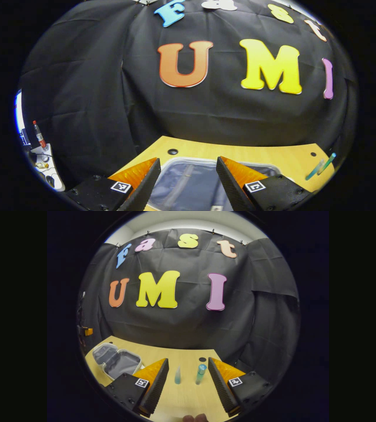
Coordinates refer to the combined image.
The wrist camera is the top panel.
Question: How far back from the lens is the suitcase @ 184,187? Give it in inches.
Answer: Maybe 9.4 in.

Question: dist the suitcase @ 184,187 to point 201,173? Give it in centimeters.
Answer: They're about 8.3 cm apart.

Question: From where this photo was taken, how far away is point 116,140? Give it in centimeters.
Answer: I'd say 56.3 cm.

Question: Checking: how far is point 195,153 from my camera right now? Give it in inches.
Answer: 18.9 in from the camera.

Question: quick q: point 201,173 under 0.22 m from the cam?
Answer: no

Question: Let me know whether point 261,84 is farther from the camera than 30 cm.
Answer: yes

